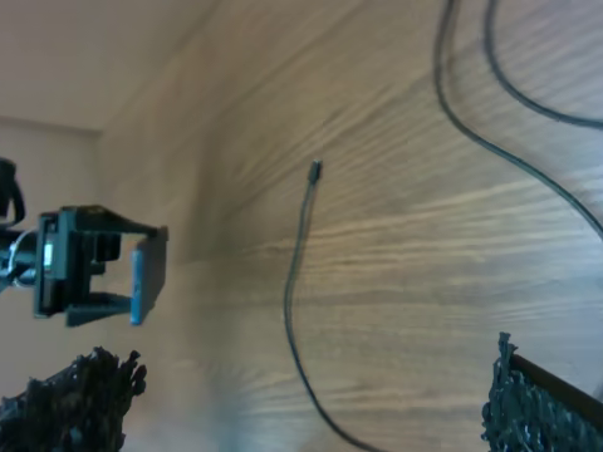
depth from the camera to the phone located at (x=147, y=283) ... 38.9 centimeters
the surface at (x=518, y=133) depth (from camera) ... 29.9 centimeters
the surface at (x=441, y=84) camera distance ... 34.5 centimeters
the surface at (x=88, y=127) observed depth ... 101.4 centimeters
